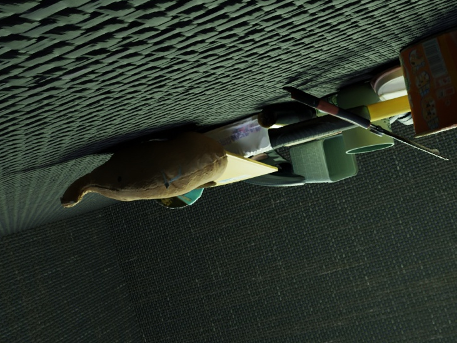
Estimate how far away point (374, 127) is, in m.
0.722
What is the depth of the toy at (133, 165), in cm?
78.4
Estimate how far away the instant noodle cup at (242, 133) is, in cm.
100.3
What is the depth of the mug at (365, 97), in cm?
97.5
